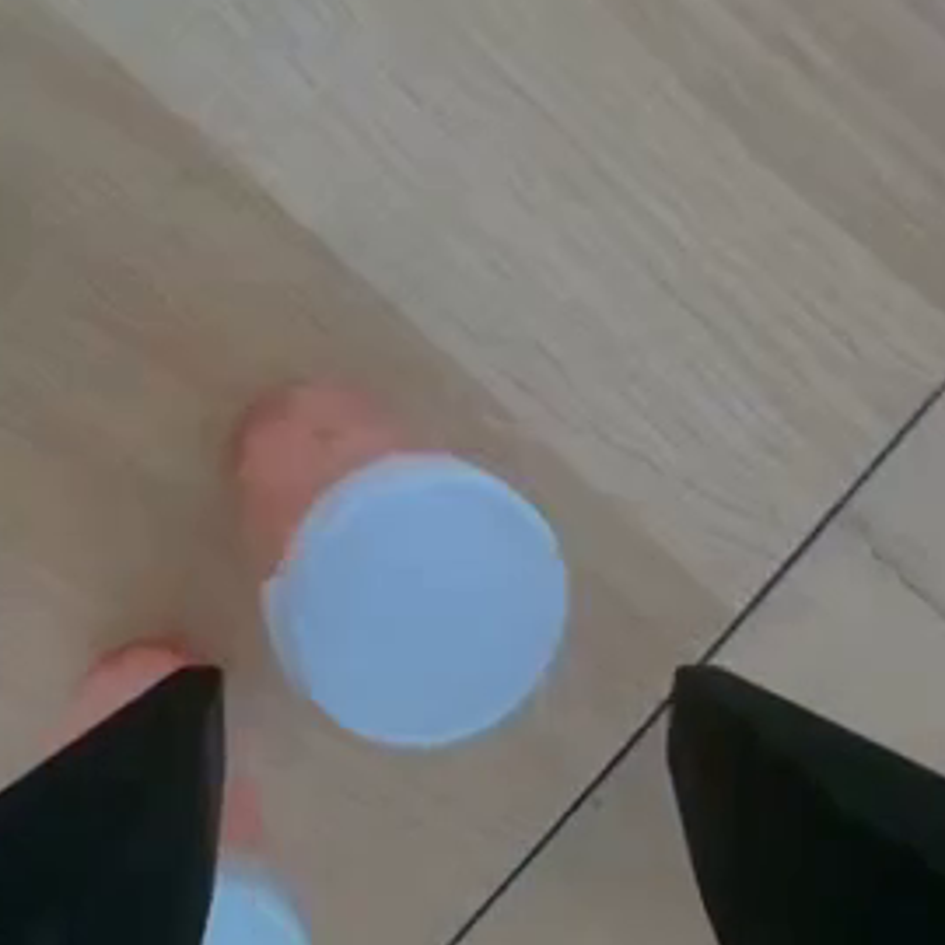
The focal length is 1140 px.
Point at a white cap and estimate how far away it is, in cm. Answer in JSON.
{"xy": [418, 589], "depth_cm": 10.1}
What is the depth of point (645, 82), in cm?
15.4
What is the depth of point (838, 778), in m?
0.082
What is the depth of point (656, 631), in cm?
17.8
